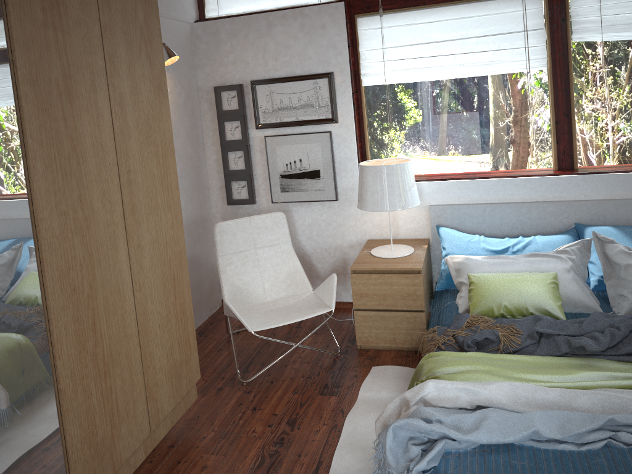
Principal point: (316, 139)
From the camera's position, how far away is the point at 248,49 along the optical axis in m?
3.94

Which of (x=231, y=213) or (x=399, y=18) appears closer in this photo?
(x=399, y=18)

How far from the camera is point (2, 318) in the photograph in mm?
1611

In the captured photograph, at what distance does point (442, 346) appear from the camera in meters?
2.55

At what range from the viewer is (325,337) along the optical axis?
137 inches

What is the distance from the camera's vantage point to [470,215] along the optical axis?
3591 millimetres

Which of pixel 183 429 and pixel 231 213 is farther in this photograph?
pixel 231 213

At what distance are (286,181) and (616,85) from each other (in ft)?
7.50

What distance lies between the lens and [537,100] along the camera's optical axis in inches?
141

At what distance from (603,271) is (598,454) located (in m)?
1.39

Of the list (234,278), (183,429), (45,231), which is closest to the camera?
(45,231)

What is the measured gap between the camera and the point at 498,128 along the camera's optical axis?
12.0 feet

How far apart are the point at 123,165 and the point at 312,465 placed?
1.50 meters

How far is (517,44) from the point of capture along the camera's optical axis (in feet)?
11.6

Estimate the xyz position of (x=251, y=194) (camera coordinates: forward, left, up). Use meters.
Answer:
(4.01, 0.48, -0.41)

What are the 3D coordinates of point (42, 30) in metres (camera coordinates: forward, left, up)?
(1.82, 0.92, 0.37)

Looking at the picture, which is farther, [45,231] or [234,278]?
[234,278]

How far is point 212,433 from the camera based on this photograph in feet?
8.46

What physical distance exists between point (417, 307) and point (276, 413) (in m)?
0.99

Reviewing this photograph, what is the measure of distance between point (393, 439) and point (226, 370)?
157 cm

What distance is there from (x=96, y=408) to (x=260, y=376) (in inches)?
50.4

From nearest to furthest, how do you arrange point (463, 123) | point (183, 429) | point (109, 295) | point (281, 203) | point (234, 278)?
point (109, 295), point (183, 429), point (234, 278), point (463, 123), point (281, 203)

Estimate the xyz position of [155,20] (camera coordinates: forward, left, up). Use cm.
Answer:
(249, 74, 55)
